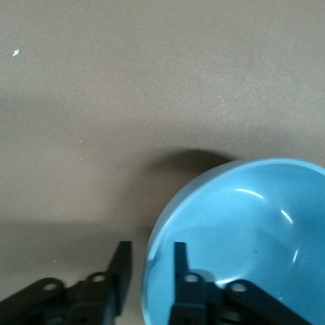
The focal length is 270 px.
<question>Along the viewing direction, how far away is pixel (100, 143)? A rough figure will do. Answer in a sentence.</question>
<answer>The photo places pixel (100, 143) at a depth of 16 centimeters.</answer>
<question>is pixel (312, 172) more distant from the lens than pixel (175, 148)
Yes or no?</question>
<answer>No.</answer>
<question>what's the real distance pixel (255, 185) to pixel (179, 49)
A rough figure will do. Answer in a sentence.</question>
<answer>A string stretched from pixel (255, 185) to pixel (179, 49) would measure 10 centimeters.</answer>
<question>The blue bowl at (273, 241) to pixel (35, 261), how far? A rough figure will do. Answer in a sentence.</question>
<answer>Pixel (35, 261) lies at a distance from the blue bowl at (273, 241) of about 15 centimeters.</answer>
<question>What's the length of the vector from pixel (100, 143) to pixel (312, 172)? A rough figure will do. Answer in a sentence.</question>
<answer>Between pixel (100, 143) and pixel (312, 172), the distance is 12 centimeters.</answer>
